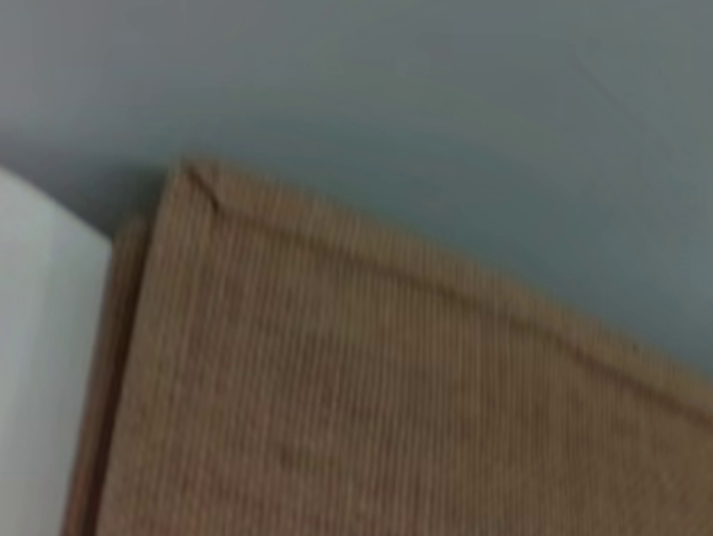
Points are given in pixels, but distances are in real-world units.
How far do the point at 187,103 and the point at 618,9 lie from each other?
0.107m

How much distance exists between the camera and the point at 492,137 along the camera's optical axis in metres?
0.286

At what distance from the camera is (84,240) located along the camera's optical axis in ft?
0.931

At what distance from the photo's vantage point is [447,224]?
316 mm

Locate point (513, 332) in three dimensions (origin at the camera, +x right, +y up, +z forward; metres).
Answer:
(0.046, -0.019, 0.317)

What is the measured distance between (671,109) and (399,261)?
8.2 centimetres

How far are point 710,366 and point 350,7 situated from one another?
0.198 m

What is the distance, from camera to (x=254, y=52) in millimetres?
261

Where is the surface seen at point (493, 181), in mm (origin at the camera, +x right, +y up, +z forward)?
(38, 24, 300)

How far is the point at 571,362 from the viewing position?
1.059 feet

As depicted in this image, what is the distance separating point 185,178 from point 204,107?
0.068 feet

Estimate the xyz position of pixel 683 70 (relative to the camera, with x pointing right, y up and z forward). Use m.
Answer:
(0.080, 0.048, 0.268)

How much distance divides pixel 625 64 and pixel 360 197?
0.266 ft

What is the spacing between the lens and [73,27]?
0.256 metres

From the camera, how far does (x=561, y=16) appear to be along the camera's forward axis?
0.254 metres

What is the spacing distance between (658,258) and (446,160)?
8.1 centimetres

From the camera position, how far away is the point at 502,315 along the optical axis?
0.316 meters

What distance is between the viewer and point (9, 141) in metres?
0.286
